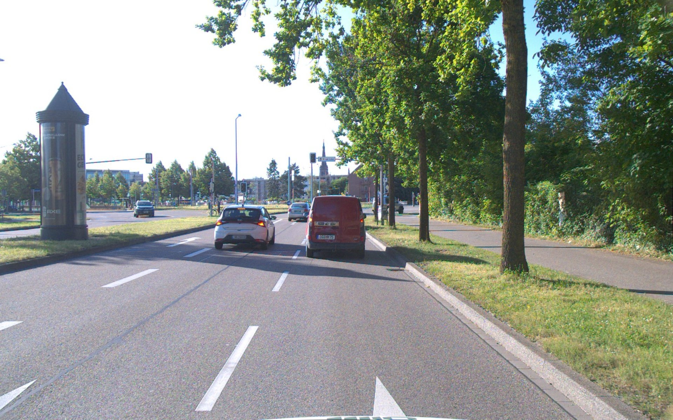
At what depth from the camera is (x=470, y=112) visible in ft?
57.2

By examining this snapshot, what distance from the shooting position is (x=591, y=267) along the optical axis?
1276 cm

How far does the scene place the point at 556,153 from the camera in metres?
25.3

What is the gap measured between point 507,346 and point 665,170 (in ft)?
30.4

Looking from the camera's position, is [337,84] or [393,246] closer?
[393,246]

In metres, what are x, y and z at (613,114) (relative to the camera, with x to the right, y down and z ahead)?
(7.23, -2.33, 15.05)

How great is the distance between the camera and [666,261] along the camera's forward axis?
13046mm

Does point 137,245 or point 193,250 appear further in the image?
point 137,245

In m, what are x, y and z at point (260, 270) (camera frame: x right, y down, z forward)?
(-1.91, 1.44, 13.34)

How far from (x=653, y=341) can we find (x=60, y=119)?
1927 centimetres

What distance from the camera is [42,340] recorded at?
6.36m

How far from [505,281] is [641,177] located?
5709mm

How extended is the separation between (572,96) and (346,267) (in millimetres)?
7891

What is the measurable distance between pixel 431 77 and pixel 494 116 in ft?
8.00

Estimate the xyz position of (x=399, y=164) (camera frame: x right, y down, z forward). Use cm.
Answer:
(329, -232, 3270)

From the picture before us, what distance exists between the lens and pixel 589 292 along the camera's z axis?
9.21 metres

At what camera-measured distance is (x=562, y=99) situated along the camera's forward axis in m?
16.8

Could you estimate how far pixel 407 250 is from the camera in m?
17.4

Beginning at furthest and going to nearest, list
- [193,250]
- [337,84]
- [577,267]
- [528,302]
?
[337,84] > [193,250] > [577,267] > [528,302]

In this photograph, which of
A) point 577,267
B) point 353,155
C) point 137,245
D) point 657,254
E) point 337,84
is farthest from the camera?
point 353,155

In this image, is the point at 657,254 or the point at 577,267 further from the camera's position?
the point at 657,254

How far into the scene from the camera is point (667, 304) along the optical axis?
781cm

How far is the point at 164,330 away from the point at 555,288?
252 inches
